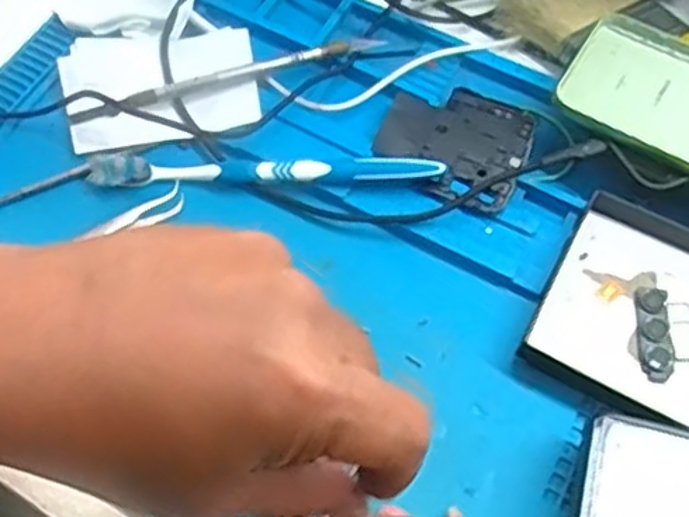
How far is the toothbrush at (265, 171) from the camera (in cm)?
43.5
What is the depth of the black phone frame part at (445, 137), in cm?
44.9
